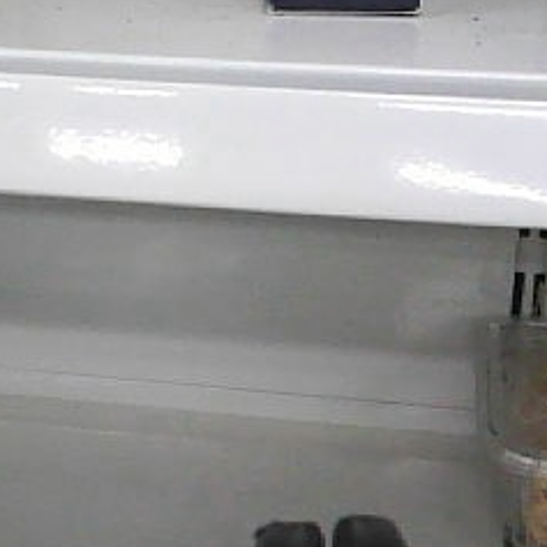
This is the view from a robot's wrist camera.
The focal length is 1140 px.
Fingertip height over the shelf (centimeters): 28.2
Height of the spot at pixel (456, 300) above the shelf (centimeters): 9.0
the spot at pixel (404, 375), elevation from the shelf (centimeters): 3.9
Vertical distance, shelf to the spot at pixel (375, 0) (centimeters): 30.5
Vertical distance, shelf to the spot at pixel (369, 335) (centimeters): 6.3
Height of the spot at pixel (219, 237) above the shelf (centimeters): 12.0
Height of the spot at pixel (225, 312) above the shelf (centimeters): 7.2
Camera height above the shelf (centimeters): 36.0
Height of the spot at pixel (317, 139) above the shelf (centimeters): 28.6
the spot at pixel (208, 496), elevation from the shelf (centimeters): 0.0
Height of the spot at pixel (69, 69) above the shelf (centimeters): 29.8
